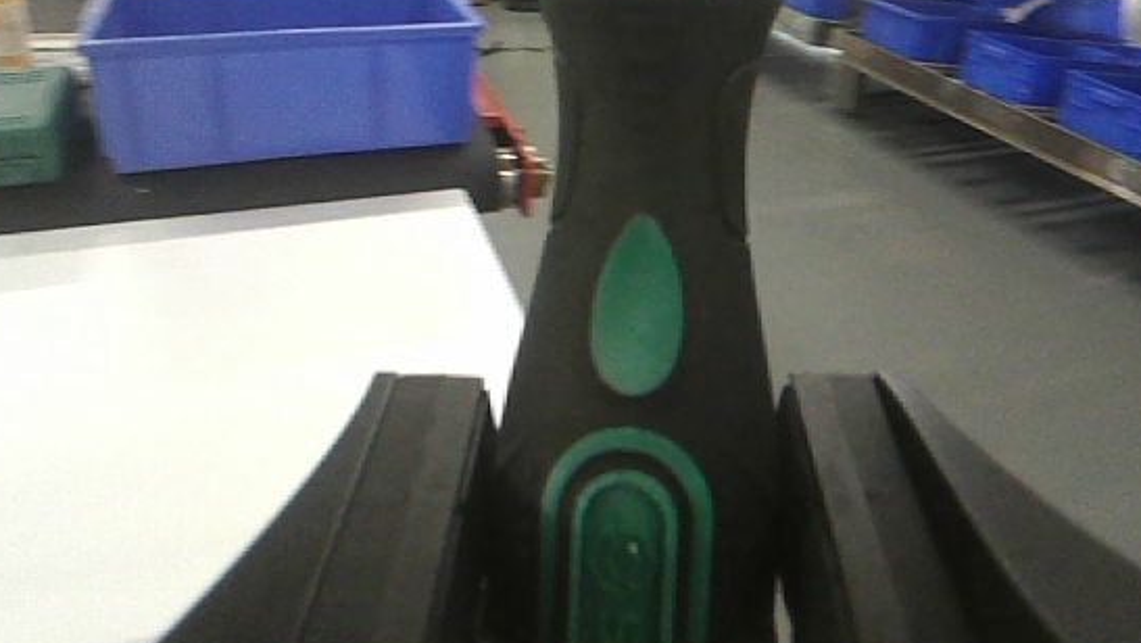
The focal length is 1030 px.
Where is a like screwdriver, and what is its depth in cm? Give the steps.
Pixel: (649, 168)
Opposite edges: (527, 320), (760, 320)
Apparent size = 760 - 527 = 233 px
Real size ≈ 2.3 cm
Depth = focal length · real size / apparent size = 1030 · 2.3 / 233 = 10.2 cm
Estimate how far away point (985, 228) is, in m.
3.035
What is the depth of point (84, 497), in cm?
80.2
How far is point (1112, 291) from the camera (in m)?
2.699
